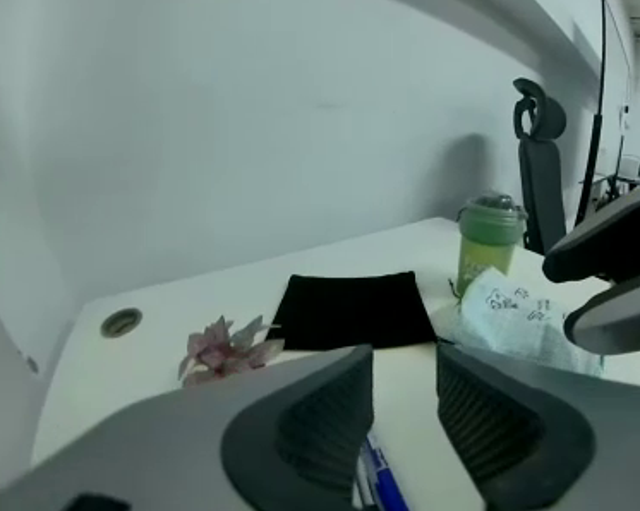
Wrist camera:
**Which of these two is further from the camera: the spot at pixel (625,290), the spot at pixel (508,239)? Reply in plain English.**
The spot at pixel (508,239) sits farther back.

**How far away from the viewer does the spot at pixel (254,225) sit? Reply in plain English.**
The depth is 54.4cm.

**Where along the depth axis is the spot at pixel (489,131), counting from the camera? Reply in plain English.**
Depth: 71.6cm.

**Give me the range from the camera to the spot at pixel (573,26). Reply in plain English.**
About 48.2cm.

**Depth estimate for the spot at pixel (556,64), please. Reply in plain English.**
Roughly 73.8cm from the viewpoint.

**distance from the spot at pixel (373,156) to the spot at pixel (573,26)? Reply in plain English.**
Best guess: 117.3cm.

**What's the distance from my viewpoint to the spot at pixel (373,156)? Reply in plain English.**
Looks like 58.8cm.

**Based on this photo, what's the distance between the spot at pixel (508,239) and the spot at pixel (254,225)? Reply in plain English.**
Estimated: 46.1cm.

